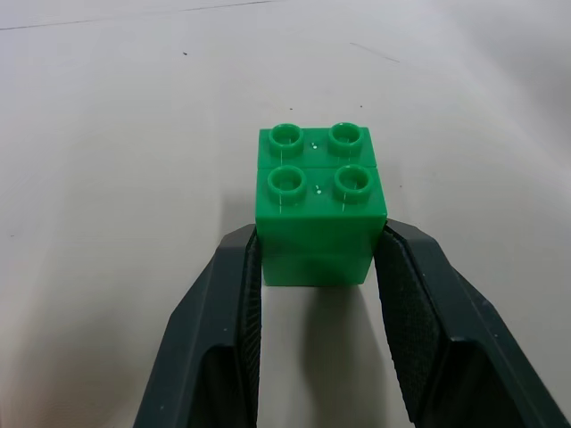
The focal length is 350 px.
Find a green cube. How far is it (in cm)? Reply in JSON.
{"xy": [319, 200], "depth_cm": 8.8}
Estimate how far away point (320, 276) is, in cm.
10.1
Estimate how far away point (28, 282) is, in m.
0.108
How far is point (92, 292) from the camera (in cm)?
10.7
